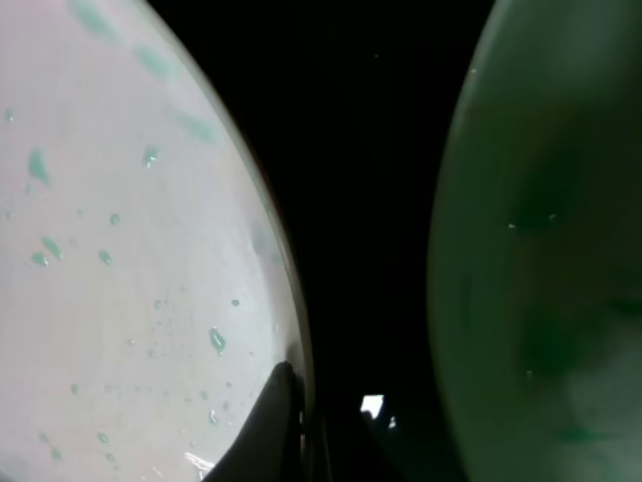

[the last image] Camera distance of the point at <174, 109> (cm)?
Roughly 8.7 cm.
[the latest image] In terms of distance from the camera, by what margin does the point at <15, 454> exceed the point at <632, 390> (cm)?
5.4 cm more distance.
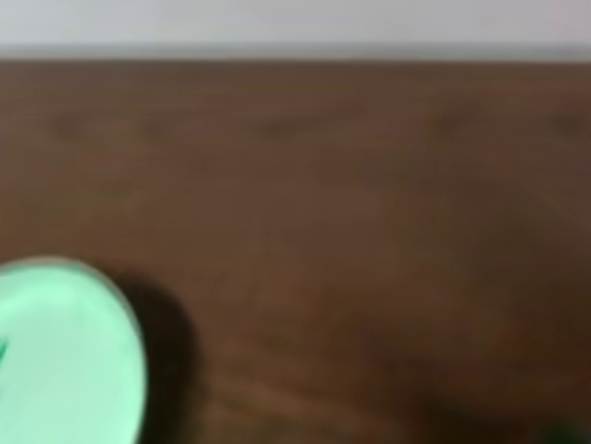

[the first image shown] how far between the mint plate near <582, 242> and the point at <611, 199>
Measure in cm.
0.8 cm or so.
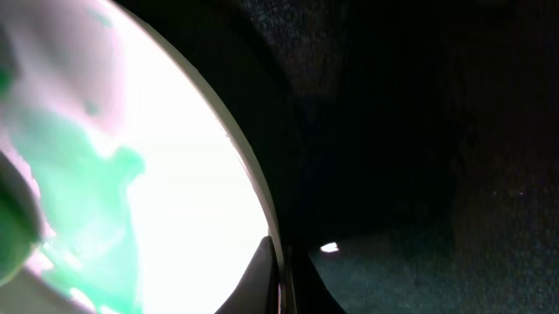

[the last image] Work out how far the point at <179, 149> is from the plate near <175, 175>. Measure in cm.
Approximately 1.1 cm.
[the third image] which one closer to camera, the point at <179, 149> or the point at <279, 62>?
The point at <279, 62>, it seems.
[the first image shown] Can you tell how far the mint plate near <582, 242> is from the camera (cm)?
It's 7.6 cm away.
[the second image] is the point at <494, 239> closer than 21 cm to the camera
no
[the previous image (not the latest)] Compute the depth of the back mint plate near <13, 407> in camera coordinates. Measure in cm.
That's 33.3 cm.
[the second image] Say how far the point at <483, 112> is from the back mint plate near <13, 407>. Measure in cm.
Approximately 39.6 cm.
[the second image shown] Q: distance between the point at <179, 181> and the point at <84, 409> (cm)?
Around 20.0 cm.
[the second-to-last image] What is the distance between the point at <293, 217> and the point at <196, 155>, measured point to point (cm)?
Around 10.6 cm, point to point.
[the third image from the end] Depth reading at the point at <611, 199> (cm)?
Its depth is about 7.3 cm.
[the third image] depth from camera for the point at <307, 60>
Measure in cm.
Estimated at 7.8 cm.
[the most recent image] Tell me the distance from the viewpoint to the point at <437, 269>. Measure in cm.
Looks like 9.1 cm.
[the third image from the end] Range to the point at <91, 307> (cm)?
Approximately 11.0 cm.
